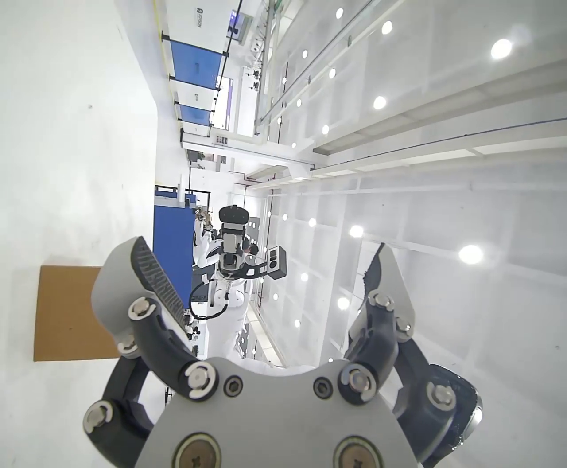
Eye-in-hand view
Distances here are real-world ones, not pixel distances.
The estimated distance from point (459, 60) to point (464, 397) is 19.0ft.
The picture puts point (339, 341) at a depth of 27.6ft.
In camera coordinates, point (484, 64) has a depth of 10.7ft.
Depth-wise, point (459, 60) exceeds point (60, 239) by 11.2ft.
